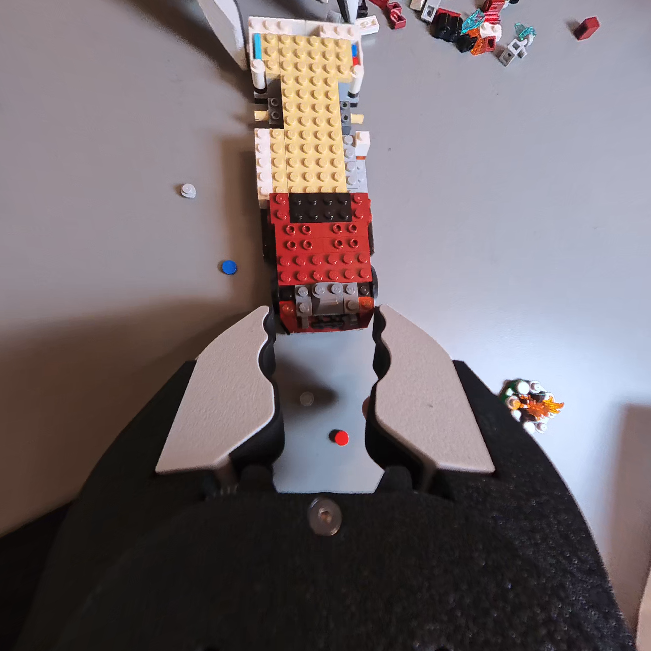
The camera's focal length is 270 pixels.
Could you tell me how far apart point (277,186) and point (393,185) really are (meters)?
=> Best guess: 0.077 m.
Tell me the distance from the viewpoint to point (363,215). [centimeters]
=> Around 14.6 cm.
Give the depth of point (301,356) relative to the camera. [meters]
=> Close to 0.160 m.
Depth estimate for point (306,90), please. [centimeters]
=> It's roughly 15.3 cm from the lens.
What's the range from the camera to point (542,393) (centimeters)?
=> Somewhere near 16.8 cm.
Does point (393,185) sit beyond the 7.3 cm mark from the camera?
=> yep
